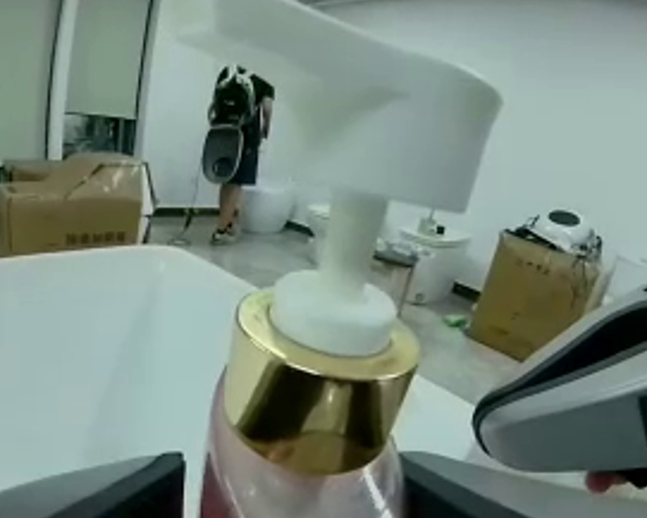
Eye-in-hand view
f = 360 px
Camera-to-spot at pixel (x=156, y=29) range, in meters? about 2.91 m
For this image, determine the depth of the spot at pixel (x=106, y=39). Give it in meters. about 2.67 m
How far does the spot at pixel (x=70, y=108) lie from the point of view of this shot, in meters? about 2.66 m
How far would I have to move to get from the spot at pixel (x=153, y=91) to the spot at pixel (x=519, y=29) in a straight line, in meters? about 3.26 m
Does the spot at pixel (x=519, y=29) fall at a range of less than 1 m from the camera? no
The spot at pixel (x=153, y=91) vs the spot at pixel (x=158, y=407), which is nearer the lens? the spot at pixel (x=158, y=407)
